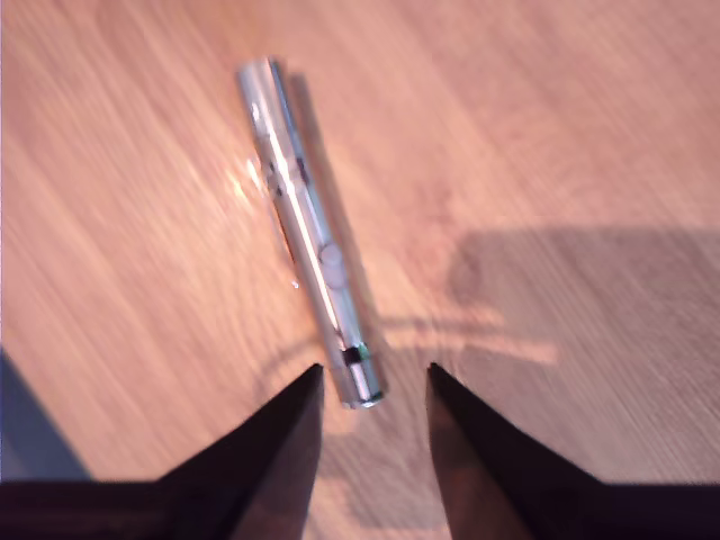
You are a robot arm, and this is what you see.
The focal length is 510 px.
What width must the gripper clear to close on the metallic laser pointer? Tell me briefly. Answer: Around 1.4 cm, I'd say.
How long is the metallic laser pointer in reality? Answer in a sentence. Answer: It's about 11.4 cm long.
So how far away from us is the metallic laser pointer in this picture? Tell me briefly. Answer: Depth: 16.2 cm.
